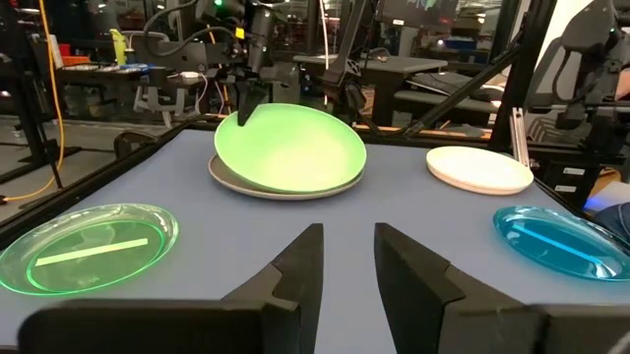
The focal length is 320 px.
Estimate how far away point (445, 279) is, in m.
0.067
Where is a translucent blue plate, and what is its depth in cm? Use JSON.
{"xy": [563, 241], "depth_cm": 41.1}
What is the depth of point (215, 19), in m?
0.525
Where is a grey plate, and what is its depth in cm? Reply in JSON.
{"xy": [226, 177], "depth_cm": 50.3}
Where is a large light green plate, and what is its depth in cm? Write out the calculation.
Position in the image: (296, 152)
Opposite edges: (216, 147), (364, 147)
Apparent size = 364 - 216 = 148 px
Actual size ≈ 25.4 cm
Depth = focal length × actual size / apparent size = 320 × 25.4 / 148 = 54.9 cm
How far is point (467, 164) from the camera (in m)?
0.632
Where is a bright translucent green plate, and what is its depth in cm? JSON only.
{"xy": [96, 245], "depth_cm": 35.8}
